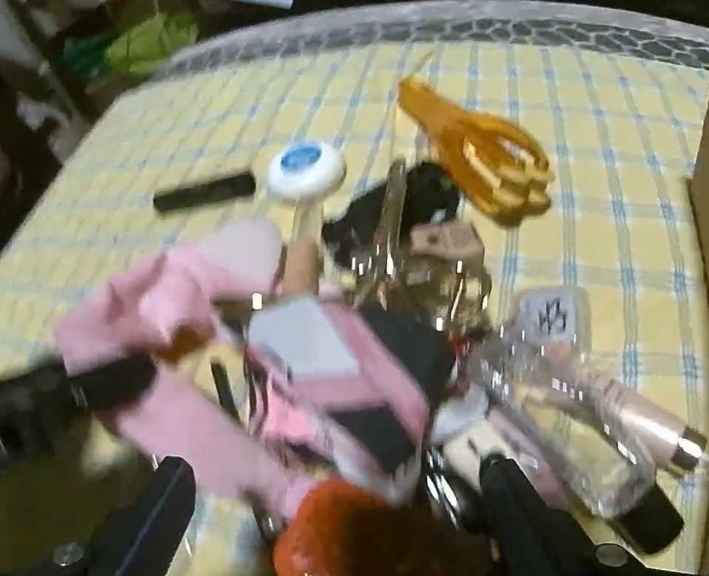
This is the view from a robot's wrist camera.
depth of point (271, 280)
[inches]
8.1
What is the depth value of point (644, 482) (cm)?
12.0
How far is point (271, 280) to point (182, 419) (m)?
0.074
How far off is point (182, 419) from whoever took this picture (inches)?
6.3
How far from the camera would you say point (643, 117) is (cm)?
25.0
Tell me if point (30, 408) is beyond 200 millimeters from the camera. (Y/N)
N.
